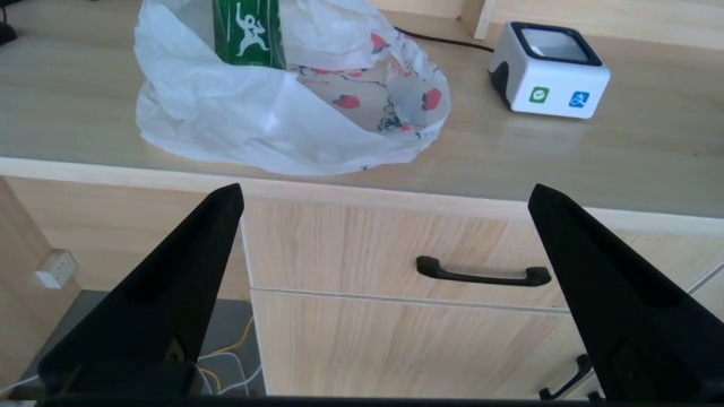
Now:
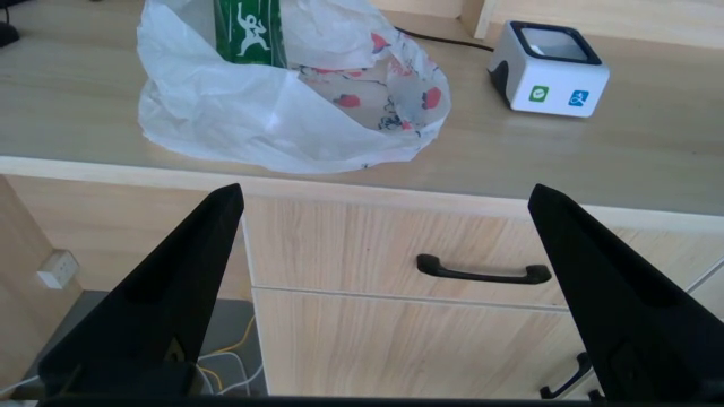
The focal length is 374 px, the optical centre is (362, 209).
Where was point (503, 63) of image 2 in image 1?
[504, 64]
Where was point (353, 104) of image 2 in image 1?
[353, 105]
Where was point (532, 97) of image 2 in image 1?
[532, 98]
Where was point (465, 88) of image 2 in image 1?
[465, 89]
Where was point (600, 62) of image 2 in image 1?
[600, 63]
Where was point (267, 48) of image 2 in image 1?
[266, 48]
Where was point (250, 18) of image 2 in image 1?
[249, 18]
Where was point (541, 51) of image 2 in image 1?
[541, 52]
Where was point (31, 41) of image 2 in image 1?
[28, 40]
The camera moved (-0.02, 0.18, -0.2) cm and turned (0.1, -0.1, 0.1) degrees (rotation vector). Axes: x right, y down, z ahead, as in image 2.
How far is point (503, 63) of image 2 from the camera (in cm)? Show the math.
Same point in image 1: (504, 64)
Lens distortion: small
With the camera's turn undone = (504, 64) rotated by (-0.1, 0.1, -0.1) degrees = (504, 64)
Parallax in x = 504 − 503 = 1 px, too small to triangulate
Estimated depth ≈ 42.2 cm
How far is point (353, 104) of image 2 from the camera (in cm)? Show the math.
Same point in image 1: (353, 105)
Lens distortion: small
With the camera's turn undone = (353, 105) rotated by (-0.1, 0.1, -0.1) degrees = (353, 106)
Parallax in y = 106 − 104 = 2 px, too small to triangulate
Estimated depth ≈ 37.8 cm
